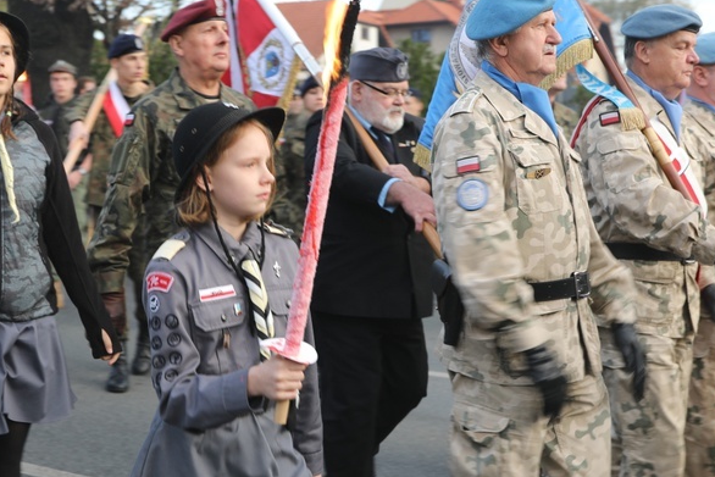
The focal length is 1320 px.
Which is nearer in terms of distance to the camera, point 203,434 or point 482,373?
point 203,434

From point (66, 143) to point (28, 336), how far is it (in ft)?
21.3

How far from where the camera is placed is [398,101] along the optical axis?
5294 millimetres

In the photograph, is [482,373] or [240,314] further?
[482,373]

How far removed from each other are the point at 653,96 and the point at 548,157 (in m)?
1.28

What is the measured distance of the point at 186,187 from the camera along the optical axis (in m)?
3.20

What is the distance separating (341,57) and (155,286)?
111 cm

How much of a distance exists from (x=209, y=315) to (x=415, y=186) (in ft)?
6.98

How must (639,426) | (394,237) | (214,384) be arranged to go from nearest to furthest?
(214,384) → (639,426) → (394,237)

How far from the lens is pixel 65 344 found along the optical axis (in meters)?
9.28

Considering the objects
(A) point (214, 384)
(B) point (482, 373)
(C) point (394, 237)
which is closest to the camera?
(A) point (214, 384)

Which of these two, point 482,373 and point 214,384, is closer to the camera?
point 214,384

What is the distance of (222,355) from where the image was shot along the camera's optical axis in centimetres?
308

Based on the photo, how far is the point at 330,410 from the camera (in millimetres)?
5146

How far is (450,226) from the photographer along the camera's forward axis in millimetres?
3521

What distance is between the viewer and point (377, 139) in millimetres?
5369

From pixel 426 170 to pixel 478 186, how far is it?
63.9 inches

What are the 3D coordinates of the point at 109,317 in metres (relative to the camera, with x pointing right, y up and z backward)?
(-0.81, -0.26, -4.27)

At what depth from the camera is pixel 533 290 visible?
363cm

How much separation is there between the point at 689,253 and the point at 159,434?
213 centimetres

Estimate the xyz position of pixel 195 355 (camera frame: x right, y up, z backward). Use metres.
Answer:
(-0.37, -0.27, -3.01)

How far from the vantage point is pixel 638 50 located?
16.0 feet

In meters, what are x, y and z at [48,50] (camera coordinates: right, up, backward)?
(-4.00, 2.43, -17.03)
